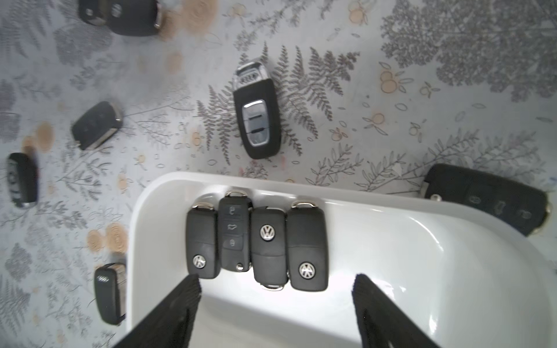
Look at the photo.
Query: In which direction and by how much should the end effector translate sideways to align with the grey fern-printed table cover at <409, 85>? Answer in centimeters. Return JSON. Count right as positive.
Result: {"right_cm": 10.1}
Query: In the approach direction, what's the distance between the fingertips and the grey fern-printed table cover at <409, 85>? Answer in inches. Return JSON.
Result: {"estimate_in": 4.0}
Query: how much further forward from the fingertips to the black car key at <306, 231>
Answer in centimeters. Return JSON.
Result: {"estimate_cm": 5.9}
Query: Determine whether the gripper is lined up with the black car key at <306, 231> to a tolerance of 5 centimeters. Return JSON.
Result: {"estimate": true}
